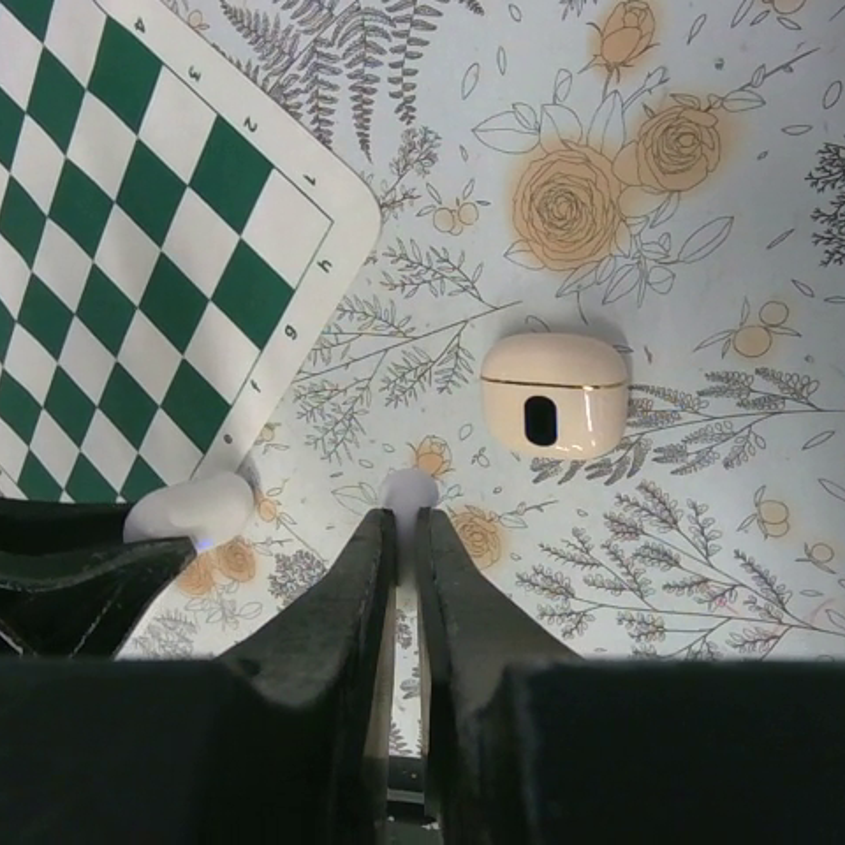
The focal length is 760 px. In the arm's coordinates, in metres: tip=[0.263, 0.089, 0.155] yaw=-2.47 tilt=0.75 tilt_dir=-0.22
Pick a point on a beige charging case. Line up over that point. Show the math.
Beige charging case: pixel (555, 379)
Spot straight below the gripper: (609, 378)
Error right in the picture ~ -0.018 m
Error up in the picture ~ -0.001 m
Picture right, in the arm's axes = (cos(yaw), sin(yaw)) = (cos(-2.47), sin(-2.47)) = (-0.783, -0.622)
Picture up, in the arm's axes = (-sin(yaw), cos(yaw)) = (0.622, -0.783)
Move = error right * picture right + error up * picture up = -0.018 * (-0.783, -0.622) + (-0.001) * (0.622, -0.783) = (0.013, 0.012) m
New position = tip + move = (0.263, 0.089) + (0.013, 0.012) = (0.276, 0.101) m
Distance to move = sqrt(0.013**2 + 0.012**2) = 0.018 m
Lined up before moving (within 0.02 m)? 0.018 < 0.02, so yes
